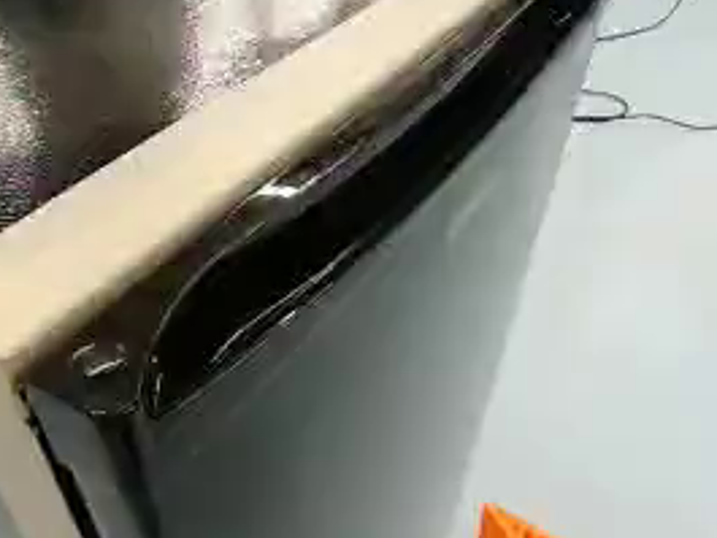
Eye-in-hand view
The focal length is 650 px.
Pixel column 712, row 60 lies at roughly 2.693 m from the camera.
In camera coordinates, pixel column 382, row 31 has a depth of 0.337 m.
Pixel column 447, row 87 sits 0.314 m from the camera.
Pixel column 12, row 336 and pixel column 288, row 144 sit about 0.123 m from each other.
